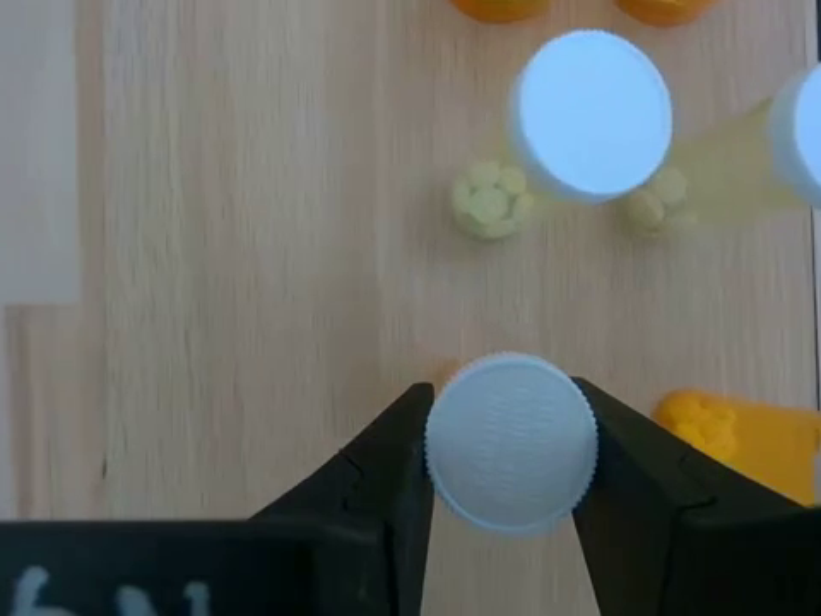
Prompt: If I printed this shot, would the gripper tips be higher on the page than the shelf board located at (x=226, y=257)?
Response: No.

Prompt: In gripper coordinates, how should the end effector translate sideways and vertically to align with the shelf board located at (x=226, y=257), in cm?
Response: Left 6.2 cm and up 2.1 cm.

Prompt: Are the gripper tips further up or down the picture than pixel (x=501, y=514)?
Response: Up.

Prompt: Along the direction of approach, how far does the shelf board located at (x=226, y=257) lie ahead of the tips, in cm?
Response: About 3.4 cm.

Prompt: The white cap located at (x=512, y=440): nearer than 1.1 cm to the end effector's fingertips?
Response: No.

